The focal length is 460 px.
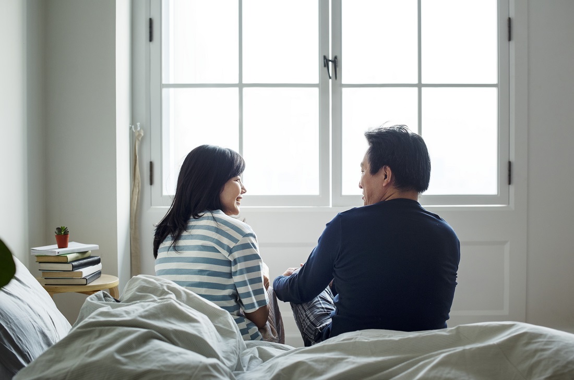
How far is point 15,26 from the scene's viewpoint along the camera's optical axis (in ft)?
6.98

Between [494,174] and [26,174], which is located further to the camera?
[494,174]

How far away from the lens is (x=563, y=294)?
2705 millimetres

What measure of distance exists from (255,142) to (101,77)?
2.95 feet

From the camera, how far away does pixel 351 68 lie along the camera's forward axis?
2717 mm

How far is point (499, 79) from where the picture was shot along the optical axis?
2711 mm

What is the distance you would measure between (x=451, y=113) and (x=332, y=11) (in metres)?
0.93

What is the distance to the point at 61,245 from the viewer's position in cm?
206

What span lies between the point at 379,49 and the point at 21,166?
2.02m

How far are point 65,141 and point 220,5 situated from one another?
3.80ft

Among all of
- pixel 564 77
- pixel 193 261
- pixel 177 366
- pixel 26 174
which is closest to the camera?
pixel 177 366

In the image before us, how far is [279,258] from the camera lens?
8.61 ft

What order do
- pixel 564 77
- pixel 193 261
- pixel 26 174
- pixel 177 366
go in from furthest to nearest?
pixel 564 77
pixel 26 174
pixel 193 261
pixel 177 366

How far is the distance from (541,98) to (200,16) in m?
2.05

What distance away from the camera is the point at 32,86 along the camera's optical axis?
2.28 meters

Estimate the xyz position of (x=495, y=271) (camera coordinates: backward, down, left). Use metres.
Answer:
(-2.68, 0.48, -1.22)

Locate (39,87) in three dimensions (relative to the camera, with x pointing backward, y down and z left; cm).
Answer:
(-235, -52, 127)

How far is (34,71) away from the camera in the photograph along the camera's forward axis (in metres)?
2.29

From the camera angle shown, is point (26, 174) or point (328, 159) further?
point (328, 159)

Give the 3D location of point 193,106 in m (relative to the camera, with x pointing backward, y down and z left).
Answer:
(-2.70, -0.49, 0.55)

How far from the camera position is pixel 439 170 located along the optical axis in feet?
9.03

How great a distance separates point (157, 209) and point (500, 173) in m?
2.02

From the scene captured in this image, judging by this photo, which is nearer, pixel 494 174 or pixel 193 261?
pixel 193 261
